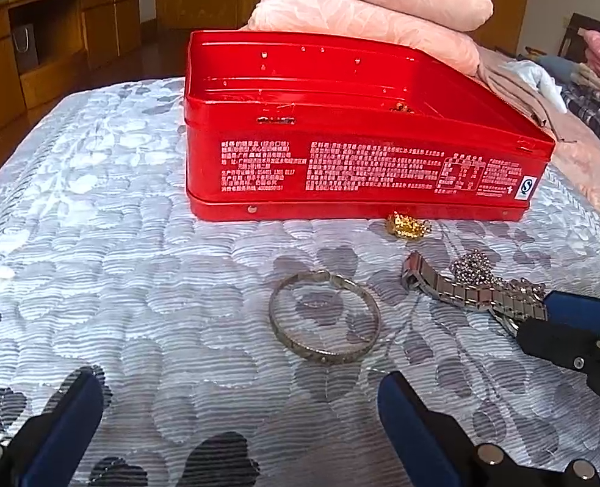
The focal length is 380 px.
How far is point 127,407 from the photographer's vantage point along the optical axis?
0.373ft

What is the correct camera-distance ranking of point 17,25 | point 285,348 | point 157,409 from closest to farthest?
point 157,409 < point 285,348 < point 17,25

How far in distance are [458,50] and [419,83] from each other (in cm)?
66.9

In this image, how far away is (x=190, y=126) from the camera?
0.539ft

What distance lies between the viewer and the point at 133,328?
0.139 m

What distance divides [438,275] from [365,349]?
0.208ft

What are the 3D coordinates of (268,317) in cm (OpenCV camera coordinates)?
(-1.3, 3.1, 15.5)

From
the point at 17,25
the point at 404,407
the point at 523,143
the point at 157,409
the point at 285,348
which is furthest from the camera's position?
the point at 17,25

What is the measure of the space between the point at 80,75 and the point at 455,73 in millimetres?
2061

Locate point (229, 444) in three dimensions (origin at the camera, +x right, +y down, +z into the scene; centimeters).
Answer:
(-2.2, 6.7, 11.1)

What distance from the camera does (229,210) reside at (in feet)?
0.641

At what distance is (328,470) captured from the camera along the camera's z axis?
0.108m

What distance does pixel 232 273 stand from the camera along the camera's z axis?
0.559 ft

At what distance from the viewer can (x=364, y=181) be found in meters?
0.200

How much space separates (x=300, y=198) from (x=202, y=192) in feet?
0.168

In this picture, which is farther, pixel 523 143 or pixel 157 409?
pixel 523 143

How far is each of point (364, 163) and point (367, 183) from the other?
0.013m

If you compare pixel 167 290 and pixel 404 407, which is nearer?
pixel 404 407

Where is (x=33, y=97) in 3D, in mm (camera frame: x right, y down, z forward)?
(-1232, -748, 1376)

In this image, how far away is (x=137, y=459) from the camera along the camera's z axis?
100 mm

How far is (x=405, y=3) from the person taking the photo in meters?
0.794

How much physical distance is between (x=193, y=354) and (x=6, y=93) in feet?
5.830

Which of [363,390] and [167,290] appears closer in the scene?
[363,390]
